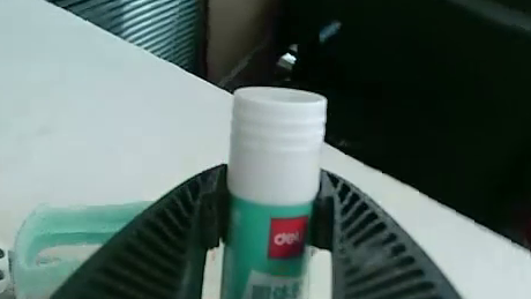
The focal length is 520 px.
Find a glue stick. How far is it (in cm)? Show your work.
Position in the image: (274, 157)
Edges: (228, 230), (306, 237)
Apparent size = sqrt((306 - 228)**2 + (237 - 230)**2) = 78 px
Physical size ~ 1.9 cm
Distance from the camera = focal length * physical size / apparent size = 520 * 1.9 / 78 = 12.7 cm
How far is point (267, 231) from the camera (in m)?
0.13
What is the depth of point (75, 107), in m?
0.55
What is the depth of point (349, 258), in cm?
9.9
